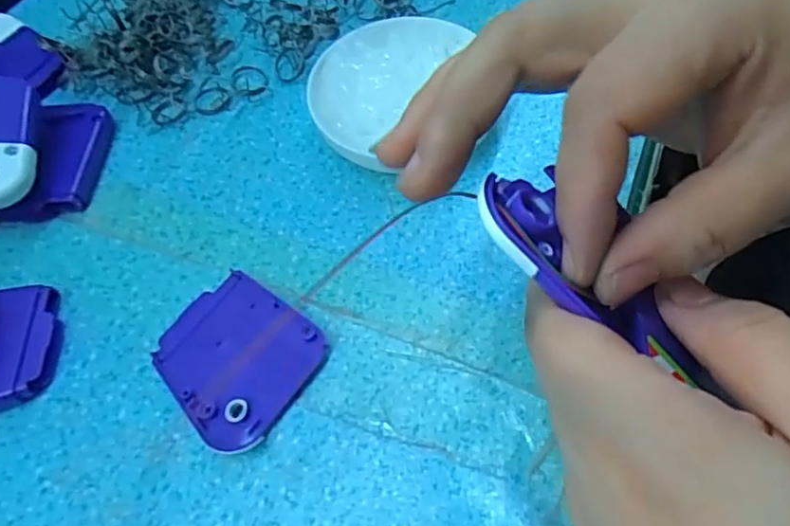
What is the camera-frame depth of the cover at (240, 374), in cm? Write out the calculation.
Edge pixels: (305, 316), (204, 443)
True span across the line of sight ≈ 6.2 cm
Apparent span = √((305 - 204)² + (443 - 316)²) = 162 px
Focal length ≈ 590 px
Distance = focal length · true span / apparent span = 590 · 6.2 / 162 = 22.6 cm
